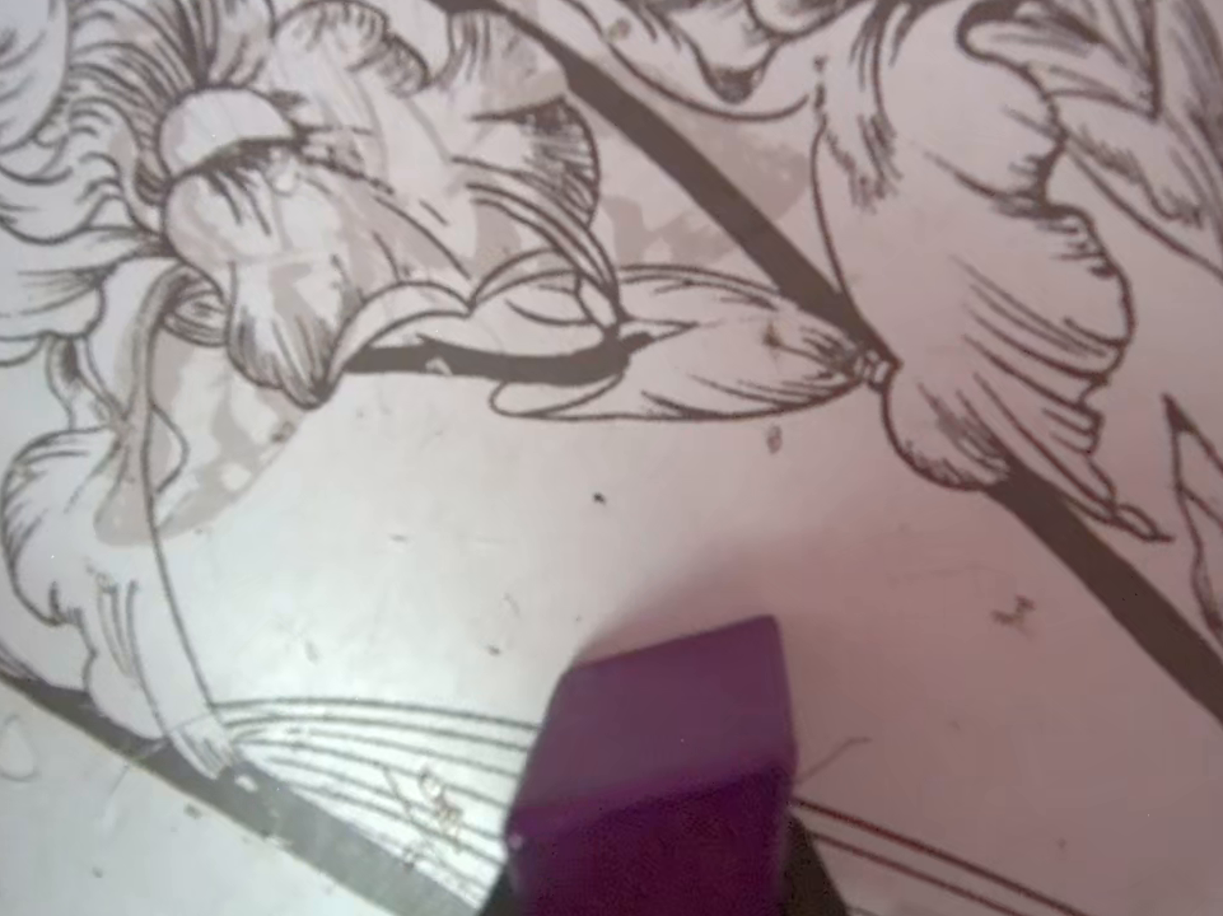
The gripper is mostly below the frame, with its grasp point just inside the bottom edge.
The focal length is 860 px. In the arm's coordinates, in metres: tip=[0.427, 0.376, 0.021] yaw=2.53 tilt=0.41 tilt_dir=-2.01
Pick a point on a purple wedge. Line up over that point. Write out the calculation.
Purple wedge: at (662, 747)
Where the gripper would land: (664, 873)
Offset right in the image ≈ 0.001 m
Offset up in the image ≈ 0.021 m
Image right, in the arm's axes = (cos(yaw), sin(yaw)) = (cos(2.53), sin(2.53)) = (-0.819, 0.574)
Image up, in the arm's axes = (-sin(yaw), cos(yaw)) = (-0.574, -0.819)
Move = offset right × image right + offset up × image up = 0.001 × (-0.819, 0.574) + 0.021 × (-0.574, -0.819) = (-0.013, -0.017) m
Target = tip + move = (0.427, 0.376) + (-0.013, -0.017) = (0.414, 0.359) m
Length of the move = √((-0.013)² + (-0.017)²) = 0.021 m
Lined up to begin with (within 0.02 m)? 0.021 ≥ 0.02, so no
